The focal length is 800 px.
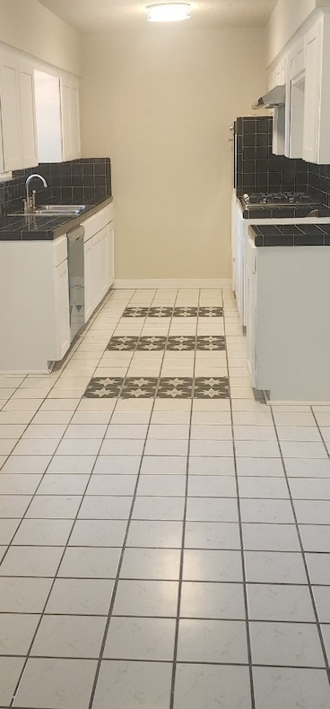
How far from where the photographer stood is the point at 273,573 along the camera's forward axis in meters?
2.82

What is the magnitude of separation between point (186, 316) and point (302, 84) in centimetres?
240

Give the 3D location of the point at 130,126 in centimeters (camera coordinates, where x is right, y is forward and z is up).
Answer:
(-32, 727, 212)

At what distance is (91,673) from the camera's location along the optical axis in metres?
2.33

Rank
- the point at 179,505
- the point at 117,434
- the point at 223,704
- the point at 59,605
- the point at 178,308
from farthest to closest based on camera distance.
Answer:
1. the point at 178,308
2. the point at 117,434
3. the point at 179,505
4. the point at 59,605
5. the point at 223,704

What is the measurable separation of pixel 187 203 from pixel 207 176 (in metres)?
0.32

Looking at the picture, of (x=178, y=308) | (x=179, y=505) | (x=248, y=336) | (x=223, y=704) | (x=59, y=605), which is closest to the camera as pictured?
(x=223, y=704)

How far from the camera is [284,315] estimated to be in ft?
14.1

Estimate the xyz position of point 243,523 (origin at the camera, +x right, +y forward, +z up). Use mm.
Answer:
(297, 3160, -637)

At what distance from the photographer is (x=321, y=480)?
351 centimetres

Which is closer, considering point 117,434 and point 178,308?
point 117,434

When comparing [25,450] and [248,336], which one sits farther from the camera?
[248,336]

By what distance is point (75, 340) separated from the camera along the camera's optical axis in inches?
231

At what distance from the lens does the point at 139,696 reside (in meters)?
2.24

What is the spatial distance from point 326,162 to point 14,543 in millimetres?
2334

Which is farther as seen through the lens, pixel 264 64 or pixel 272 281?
pixel 264 64

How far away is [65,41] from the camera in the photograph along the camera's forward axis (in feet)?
20.8

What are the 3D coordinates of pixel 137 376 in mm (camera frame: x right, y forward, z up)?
(-171, 4994, -134)

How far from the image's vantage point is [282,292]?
4277 millimetres

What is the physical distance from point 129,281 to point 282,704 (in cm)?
573

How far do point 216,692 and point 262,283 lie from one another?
2.41 metres

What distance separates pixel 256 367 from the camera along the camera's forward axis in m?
4.40

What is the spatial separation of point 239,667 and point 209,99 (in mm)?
5789
